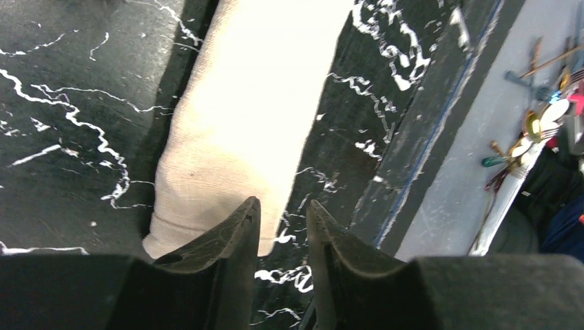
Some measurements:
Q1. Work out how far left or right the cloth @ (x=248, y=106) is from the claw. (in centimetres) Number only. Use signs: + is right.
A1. -1.7

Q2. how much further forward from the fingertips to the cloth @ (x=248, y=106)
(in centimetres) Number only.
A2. 4.0

